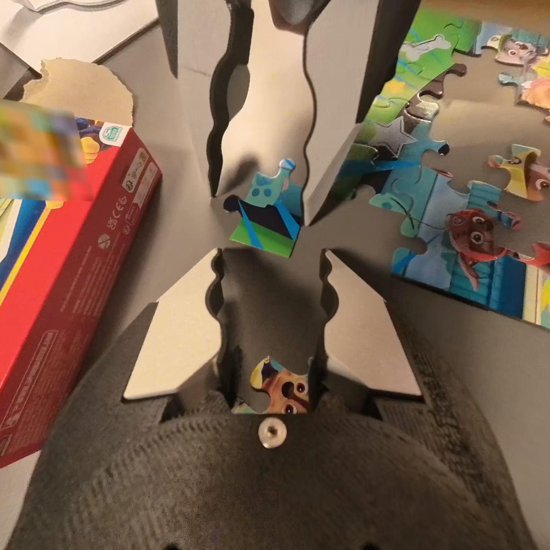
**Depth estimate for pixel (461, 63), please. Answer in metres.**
Roughly 0.200 m

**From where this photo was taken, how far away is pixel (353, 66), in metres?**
Roughly 0.092 m

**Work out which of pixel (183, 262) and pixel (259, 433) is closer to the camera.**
Pixel (259, 433)

